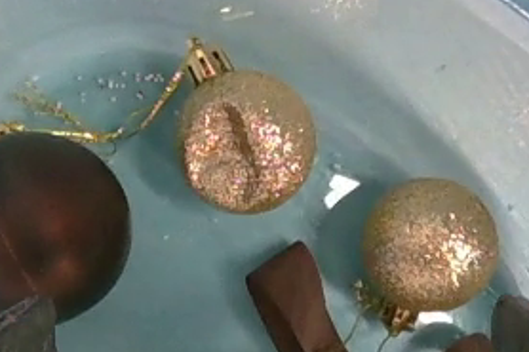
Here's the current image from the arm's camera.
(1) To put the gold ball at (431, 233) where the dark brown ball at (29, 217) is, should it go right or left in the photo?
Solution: Left.
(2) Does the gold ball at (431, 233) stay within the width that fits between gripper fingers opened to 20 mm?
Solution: Nope.
